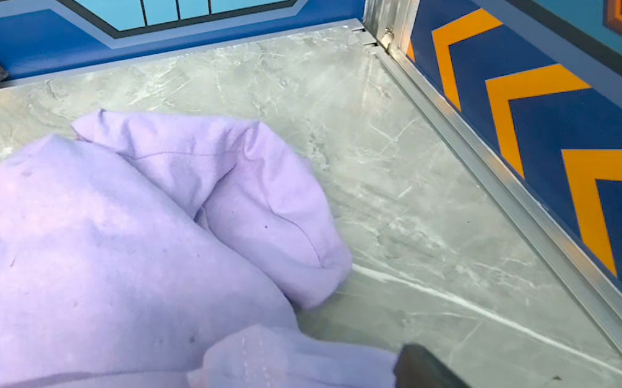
* **farther object (pixel (269, 57) | pixel (546, 254)):** pixel (269, 57)
* **pixel (315, 221)/pixel (38, 381) closer to camera:** pixel (38, 381)
* **viewer distance to pixel (413, 257) (inches):** 11.3
